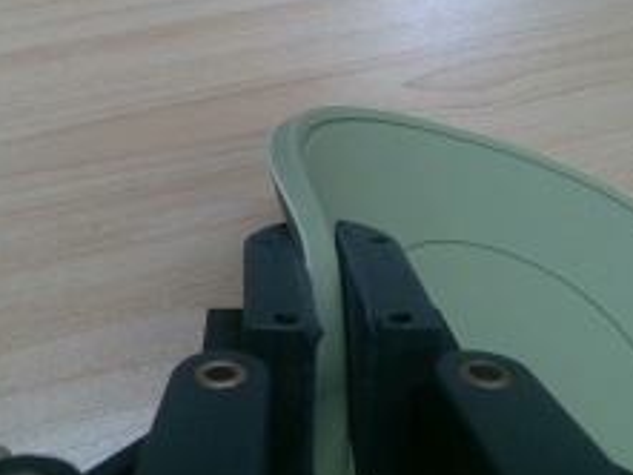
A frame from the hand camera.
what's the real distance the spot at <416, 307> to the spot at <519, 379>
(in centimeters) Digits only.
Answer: 1.6
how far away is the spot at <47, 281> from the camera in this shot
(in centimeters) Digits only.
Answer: 15.4
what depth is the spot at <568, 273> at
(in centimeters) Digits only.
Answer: 17.2
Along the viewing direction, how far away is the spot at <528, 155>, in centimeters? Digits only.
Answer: 18.7
